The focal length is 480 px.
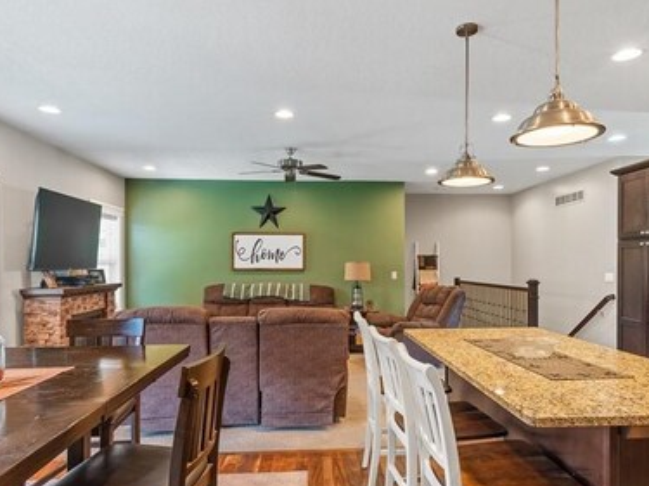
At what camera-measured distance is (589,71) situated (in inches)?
135

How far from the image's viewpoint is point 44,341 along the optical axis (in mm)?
4826

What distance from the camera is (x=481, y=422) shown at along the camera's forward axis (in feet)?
6.93

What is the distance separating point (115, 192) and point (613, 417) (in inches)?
294

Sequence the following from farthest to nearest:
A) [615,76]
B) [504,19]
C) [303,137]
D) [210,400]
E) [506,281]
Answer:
1. [506,281]
2. [303,137]
3. [615,76]
4. [504,19]
5. [210,400]

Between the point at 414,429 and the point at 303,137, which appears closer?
the point at 414,429

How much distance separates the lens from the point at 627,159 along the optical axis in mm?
6278

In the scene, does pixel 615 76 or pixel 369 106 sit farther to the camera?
pixel 369 106

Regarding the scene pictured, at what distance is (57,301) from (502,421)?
4454mm

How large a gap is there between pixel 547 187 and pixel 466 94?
5379mm

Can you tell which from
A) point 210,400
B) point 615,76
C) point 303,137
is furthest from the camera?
point 303,137

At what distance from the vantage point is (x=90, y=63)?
3.38 metres

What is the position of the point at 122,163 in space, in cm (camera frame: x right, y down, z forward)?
(-275, -107, 668)

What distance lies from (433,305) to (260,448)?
12.4 feet

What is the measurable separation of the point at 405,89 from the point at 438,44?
79 centimetres

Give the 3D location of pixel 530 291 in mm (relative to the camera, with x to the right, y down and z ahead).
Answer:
(2765, 657, 6272)

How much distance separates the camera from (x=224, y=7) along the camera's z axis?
265 cm

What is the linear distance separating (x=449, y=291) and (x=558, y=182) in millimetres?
3087

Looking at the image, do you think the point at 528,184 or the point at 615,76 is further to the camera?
the point at 528,184

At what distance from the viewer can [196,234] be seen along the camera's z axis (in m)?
7.90

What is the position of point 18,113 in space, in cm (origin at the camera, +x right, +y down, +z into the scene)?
(-275, -116, 447)

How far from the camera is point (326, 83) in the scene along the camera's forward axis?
3718 mm

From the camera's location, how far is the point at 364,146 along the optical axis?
224 inches
